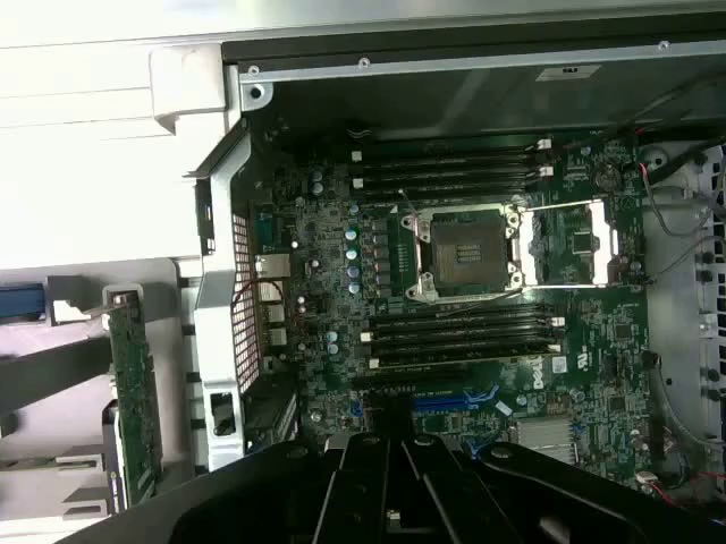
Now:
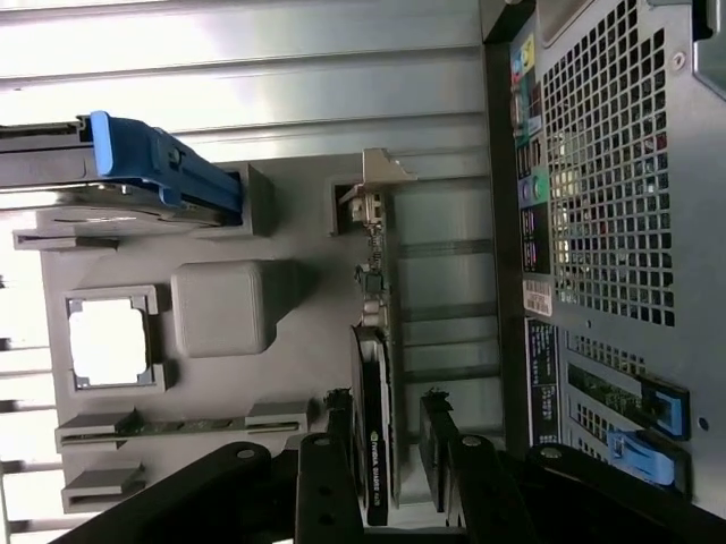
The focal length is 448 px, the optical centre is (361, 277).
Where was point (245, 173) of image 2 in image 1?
[46, 283]
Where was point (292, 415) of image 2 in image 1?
[91, 455]
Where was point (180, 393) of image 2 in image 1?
[18, 438]
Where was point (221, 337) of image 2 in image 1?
out of view
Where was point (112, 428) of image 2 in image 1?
out of view
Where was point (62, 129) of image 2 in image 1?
out of view
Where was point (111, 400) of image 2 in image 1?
out of view
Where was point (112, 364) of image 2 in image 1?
out of view
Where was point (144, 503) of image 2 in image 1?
on the gripper
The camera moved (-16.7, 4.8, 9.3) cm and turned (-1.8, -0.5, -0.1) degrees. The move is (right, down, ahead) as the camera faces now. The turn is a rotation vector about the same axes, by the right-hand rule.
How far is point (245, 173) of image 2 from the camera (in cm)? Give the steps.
Match in image 1: (46, 283)
Lens distortion: small
Corrected for the turn = (46, 283) rotated by (1.8, 0.5, 0.1) degrees = (52, 268)
Parallax in x = 52 - 245 = -193 px
Pixels from centre = 52 - 361 = -309 px
Depth = (focal length × move right - pixels from centre × move ahead) / parallax = (448 × (-16.7) - (-309) × 9.3) / (-193) = (-7481.6 - (-2873.7)) / (-193) = -4607.9 / (-193) = 23.9 cm
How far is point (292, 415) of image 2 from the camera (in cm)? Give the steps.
Match in image 1: (91, 455)
Lens distortion: small
Corrected for the turn = (91, 455) rotated by (1.8, 0.5, 0.1) degrees = (99, 438)
Parallax in x = 99 - 292 = -193 px
Pixels from centre = 99 - 361 = -262 px
Depth = (focal length × move right - pixels from centre × move ahead) / parallax = (448 × (-16.7) - (-262) × 9.3) / (-193) = (-7481.6 - (-2436.6)) / (-193) = -5045 / (-193) = 26.1 cm
